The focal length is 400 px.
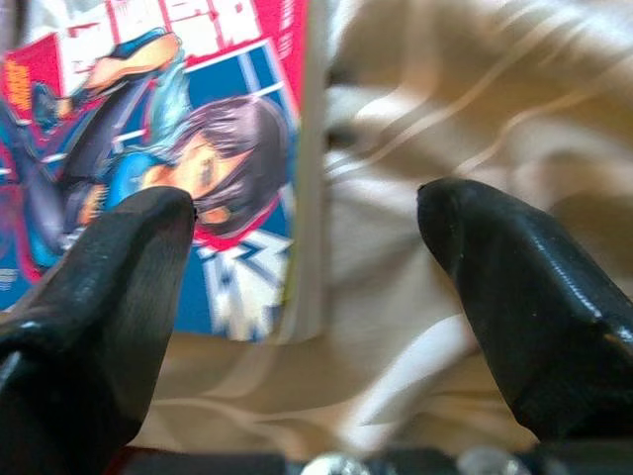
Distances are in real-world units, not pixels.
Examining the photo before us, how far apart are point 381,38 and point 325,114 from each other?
2.6cm

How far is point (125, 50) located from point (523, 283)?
0.585 feet

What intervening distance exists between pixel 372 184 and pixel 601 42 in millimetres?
58

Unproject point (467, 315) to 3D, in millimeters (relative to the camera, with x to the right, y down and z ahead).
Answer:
(35, 18, 88)

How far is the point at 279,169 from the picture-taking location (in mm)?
113

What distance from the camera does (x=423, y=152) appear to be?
4.04 inches

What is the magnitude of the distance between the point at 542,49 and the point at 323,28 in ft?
0.20

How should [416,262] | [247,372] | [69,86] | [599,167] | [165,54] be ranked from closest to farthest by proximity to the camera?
[599,167], [416,262], [247,372], [165,54], [69,86]

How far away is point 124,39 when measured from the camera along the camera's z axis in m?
0.17

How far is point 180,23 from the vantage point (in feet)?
0.49

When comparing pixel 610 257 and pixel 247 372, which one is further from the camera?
pixel 247 372

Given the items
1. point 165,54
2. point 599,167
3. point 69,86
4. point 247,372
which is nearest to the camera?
point 599,167

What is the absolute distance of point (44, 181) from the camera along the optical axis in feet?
0.61

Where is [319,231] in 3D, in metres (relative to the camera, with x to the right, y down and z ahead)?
(0.002, -0.001, 0.113)

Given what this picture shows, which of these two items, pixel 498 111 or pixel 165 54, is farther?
pixel 165 54

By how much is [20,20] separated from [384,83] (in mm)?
257

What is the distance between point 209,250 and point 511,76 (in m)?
0.10

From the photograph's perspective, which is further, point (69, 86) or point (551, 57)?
point (69, 86)

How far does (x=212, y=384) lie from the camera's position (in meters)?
0.14

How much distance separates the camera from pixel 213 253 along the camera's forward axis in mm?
121

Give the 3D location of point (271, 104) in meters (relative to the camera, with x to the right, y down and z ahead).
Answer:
(-0.012, -0.039, 0.119)

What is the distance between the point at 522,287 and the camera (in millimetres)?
64

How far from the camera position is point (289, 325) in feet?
0.35
